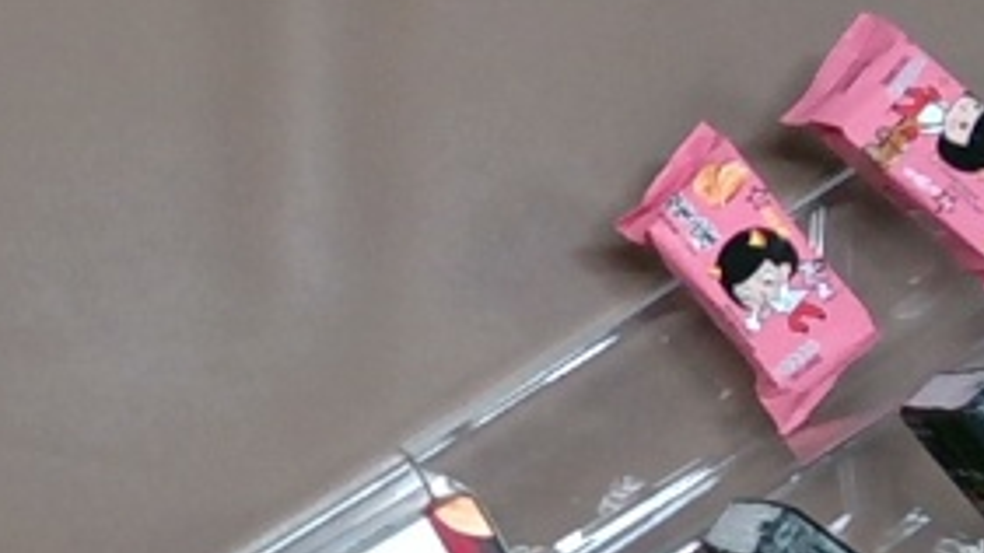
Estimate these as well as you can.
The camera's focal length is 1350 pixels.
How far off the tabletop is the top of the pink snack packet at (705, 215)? 0.066 m
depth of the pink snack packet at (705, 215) 0.549 m
